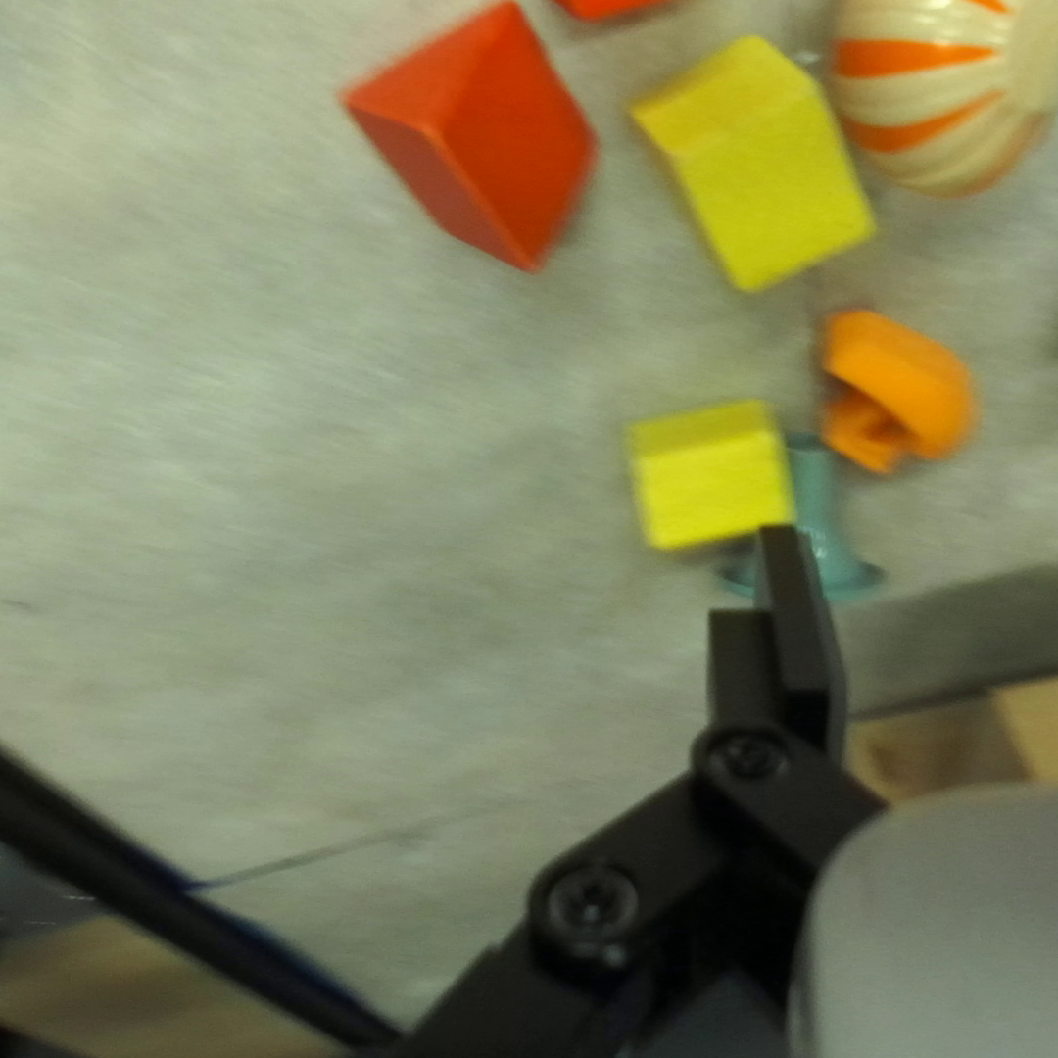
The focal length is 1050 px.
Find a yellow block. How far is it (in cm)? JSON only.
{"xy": [738, 119], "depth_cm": 21.2}
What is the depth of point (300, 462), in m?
0.301
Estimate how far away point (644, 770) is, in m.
0.476
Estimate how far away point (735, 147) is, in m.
0.214
